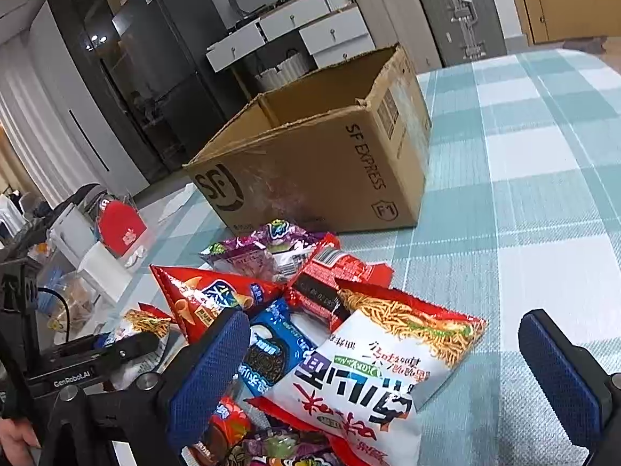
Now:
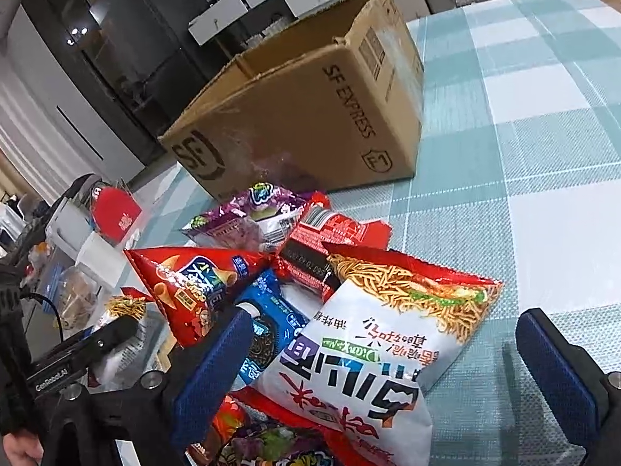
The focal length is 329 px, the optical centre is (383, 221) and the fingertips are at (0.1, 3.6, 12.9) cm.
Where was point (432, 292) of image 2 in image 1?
[427, 324]
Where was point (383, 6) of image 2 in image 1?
[400, 66]
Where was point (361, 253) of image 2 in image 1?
[367, 290]
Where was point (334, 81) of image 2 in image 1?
[354, 138]
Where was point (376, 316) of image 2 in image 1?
[380, 340]
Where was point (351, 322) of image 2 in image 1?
[359, 344]
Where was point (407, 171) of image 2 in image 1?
[411, 220]
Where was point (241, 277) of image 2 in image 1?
[257, 303]
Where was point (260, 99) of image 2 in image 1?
[284, 145]
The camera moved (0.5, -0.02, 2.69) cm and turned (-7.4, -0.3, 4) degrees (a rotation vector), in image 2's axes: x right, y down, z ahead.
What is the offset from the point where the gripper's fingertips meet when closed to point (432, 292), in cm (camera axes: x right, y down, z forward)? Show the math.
Match in image 1: (427, 324)
Lens distortion: too large to triangulate
Depth by eye ≈ 11.8 cm
Right of the camera = (x − centre x) × depth ÷ focal length = (432 − 383) × 11.8 ÷ 329 = 1.8 cm
Down from the camera = (y − centre y) × depth ÷ focal length = (292 − 221) × 11.8 ÷ 329 = 2.5 cm
Offset = (right, down, depth) − fingertips = (1.8, 2.5, 11.8) − (0.1, 3.6, 12.9) = (1.7, -1.1, -1.1) cm
If I closed now, would that point be between the fingertips? maybe
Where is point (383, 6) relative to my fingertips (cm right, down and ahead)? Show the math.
Match in image 1: (400, 66)
Lens distortion: too large to triangulate
Depth by eye ≈ 21.7 cm
Right of the camera ≈ 0.0 cm
Down from the camera ≈ -16.9 cm
Offset = (right, down, depth) − fingertips = (0.0, -16.9, 21.7) − (0.1, 3.6, 12.9) = (-0.1, -20.5, 8.8) cm
If I closed now, would that point be between the fingertips? no
